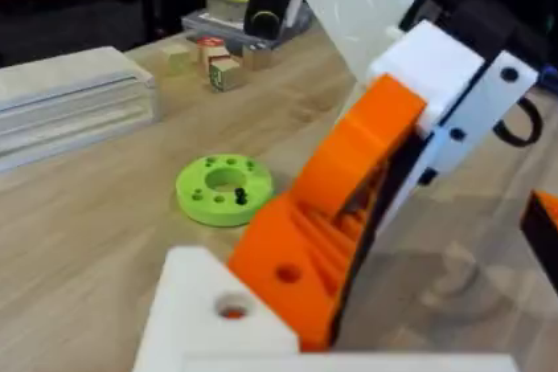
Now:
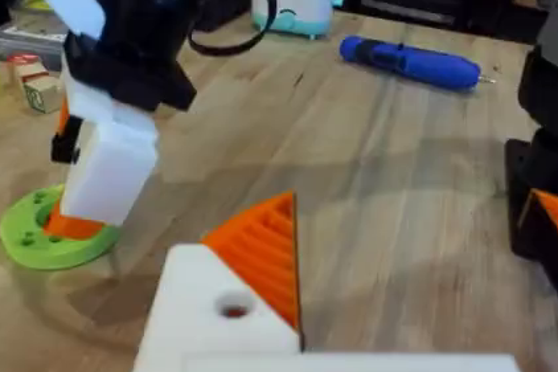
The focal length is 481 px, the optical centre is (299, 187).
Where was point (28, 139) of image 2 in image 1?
[205, 111]
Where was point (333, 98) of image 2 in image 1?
hidden
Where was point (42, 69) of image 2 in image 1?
[226, 52]
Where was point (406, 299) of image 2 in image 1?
[541, 331]
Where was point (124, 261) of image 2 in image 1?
hidden
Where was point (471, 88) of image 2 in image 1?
out of view
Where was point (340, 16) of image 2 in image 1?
hidden
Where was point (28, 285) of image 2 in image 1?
[191, 234]
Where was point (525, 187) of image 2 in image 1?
out of view
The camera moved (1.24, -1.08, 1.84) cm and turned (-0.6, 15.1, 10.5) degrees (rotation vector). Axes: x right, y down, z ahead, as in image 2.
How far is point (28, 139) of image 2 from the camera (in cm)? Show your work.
Same point in image 1: (205, 111)
Lens distortion: small
With the camera's turn undone = (205, 111) rotated by (0.6, -15.1, -10.5) degrees = (49, 131)
Parallax in x = 49 - 28 = 21 px
Pixels from centre = 49 - 299 = -250 px
Depth = (focal length * move right - pixels from centre * move ahead) / parallax = (481 * 1.24 - (-250) * 1.84) / 21 = (596.44 - (-460)) / 21 = 1056.44 / 21 = 50.3 cm
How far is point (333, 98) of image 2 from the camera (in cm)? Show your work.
Same point in image 1: hidden, so can't triangulate
Depth ≈ 63.6 cm
